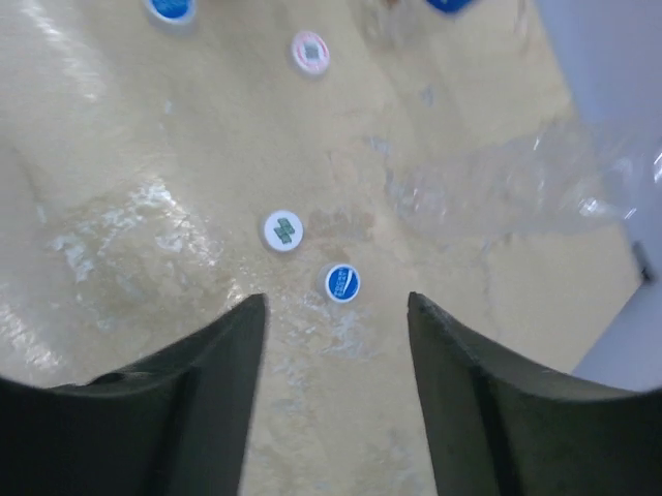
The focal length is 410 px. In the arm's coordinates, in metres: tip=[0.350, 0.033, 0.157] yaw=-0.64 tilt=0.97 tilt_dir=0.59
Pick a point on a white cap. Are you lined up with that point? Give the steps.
White cap: at (283, 229)
Where the gripper would land, going straight down: (242, 283)
Error right in the picture ~ 0.027 m
Error up in the picture ~ 0.038 m
Picture right, in the arm's axes = (cos(yaw), sin(yaw)) = (cos(-0.64), sin(-0.64)) = (0.802, -0.597)
Picture up, in the arm's axes = (-sin(yaw), cos(yaw)) = (0.597, 0.802)
Move = error right * picture right + error up * picture up = 0.027 * (0.802, -0.597) + 0.038 * (0.597, 0.802) = (0.044, 0.014) m
New position = tip + move = (0.350, 0.033) + (0.044, 0.014) = (0.394, 0.047) m
Distance to move = sqrt(0.044**2 + 0.014**2) = 0.046 m
Lined up (within 0.02 m)? 0.046 >= 0.02, so no
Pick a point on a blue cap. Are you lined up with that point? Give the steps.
Blue cap: at (341, 283)
Where the gripper would land, going straight down: (242, 283)
Error right in the picture ~ 0.071 m
Error up in the picture ~ -0.001 m
Picture right, in the arm's axes = (cos(yaw), sin(yaw)) = (cos(-0.64), sin(-0.64)) = (0.802, -0.597)
Picture up, in the arm's axes = (-sin(yaw), cos(yaw)) = (0.597, 0.802)
Move = error right * picture right + error up * picture up = 0.071 * (0.802, -0.597) + (-0.001) * (0.597, 0.802) = (0.056, -0.043) m
New position = tip + move = (0.350, 0.033) + (0.056, -0.043) = (0.406, -0.010) m
Distance to move = sqrt(0.056**2 + (-0.043)**2) = 0.071 m
Lined up (within 0.02 m)? 0.071 >= 0.02, so no
